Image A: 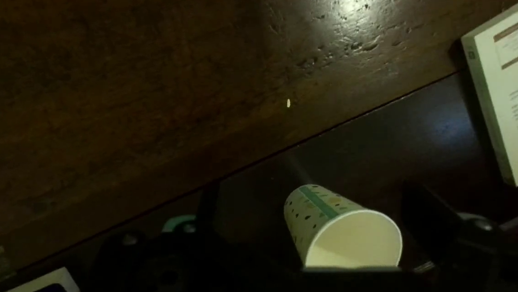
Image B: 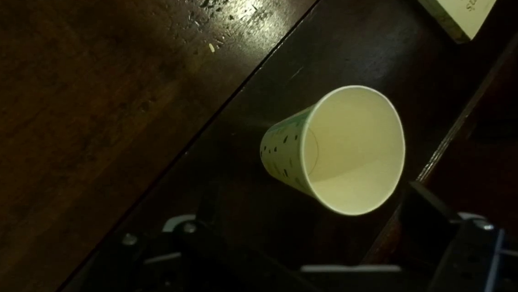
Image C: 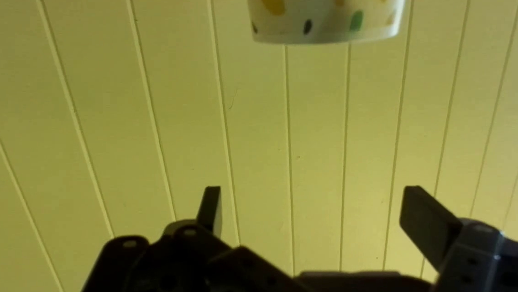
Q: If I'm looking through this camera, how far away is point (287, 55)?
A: 0.391 m
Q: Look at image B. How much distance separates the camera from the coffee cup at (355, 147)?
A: 0.289 m
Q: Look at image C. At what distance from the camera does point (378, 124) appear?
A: 0.445 m
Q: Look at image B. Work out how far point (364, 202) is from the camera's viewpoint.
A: 0.247 m
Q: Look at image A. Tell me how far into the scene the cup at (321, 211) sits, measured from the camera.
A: 0.297 m
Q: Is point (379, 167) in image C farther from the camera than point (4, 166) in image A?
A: yes
